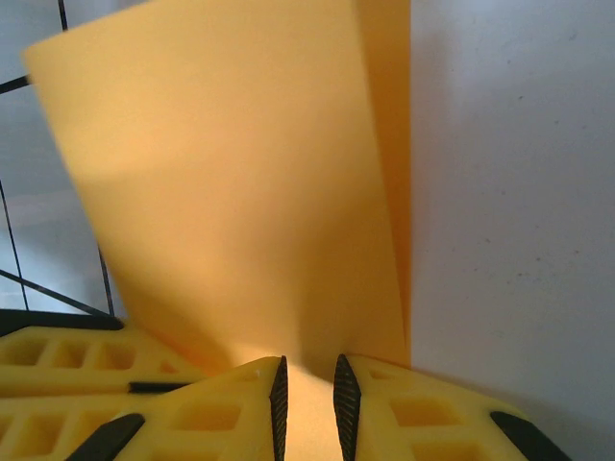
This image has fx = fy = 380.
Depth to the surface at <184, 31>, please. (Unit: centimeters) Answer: 8.5 centimeters.
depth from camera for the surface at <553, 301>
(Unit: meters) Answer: 0.064 meters.
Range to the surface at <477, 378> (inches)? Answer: 2.9 inches.
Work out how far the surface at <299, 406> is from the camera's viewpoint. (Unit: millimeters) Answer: 104 millimeters.
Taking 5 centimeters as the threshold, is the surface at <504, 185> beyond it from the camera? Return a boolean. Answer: True
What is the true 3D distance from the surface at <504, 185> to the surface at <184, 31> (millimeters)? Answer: 75 millimeters.
